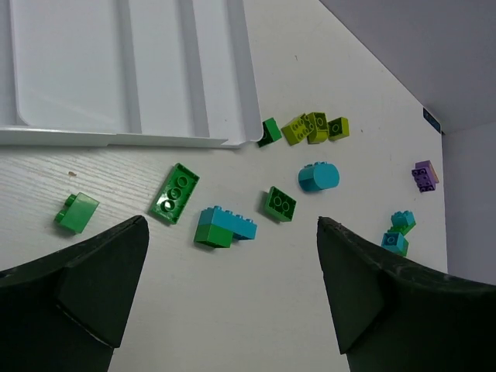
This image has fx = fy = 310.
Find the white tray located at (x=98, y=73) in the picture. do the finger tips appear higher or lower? Lower
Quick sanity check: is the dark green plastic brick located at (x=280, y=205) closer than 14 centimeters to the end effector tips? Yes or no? No
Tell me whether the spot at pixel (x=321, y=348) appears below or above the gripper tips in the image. Below
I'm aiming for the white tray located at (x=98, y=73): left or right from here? Left
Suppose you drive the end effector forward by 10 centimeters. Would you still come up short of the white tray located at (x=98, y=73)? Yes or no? Yes
